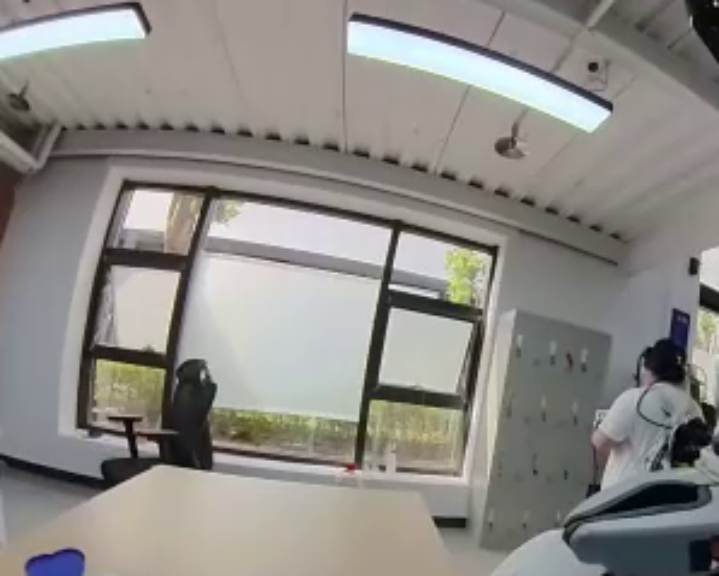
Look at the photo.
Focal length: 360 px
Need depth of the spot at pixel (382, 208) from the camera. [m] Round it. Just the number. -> 3.3
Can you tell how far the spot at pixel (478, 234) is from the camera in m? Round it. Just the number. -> 3.3
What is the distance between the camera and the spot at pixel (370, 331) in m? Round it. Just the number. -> 3.3
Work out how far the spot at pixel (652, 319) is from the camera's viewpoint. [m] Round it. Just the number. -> 2.9
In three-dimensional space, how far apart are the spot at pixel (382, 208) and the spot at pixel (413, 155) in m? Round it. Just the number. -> 0.5
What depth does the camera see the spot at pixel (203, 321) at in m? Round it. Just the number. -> 3.3
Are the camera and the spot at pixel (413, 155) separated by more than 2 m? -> yes
